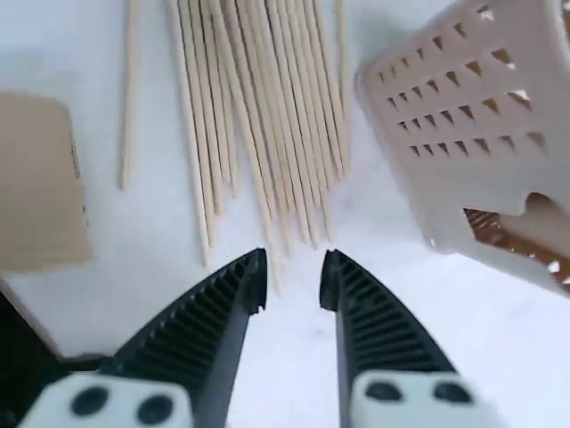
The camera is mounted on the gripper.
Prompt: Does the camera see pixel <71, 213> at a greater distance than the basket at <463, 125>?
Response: Yes.

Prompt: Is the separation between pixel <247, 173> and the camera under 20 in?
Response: Yes.

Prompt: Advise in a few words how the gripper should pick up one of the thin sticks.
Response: Pinch it gently across its width.

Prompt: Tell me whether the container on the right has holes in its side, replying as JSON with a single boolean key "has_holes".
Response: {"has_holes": true}

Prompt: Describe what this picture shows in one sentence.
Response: A two-fingered gripper is above a pale surface with many thin wooden sticks, a flat brown piece on the left and a light-coloured plastic basket with holes on the right.

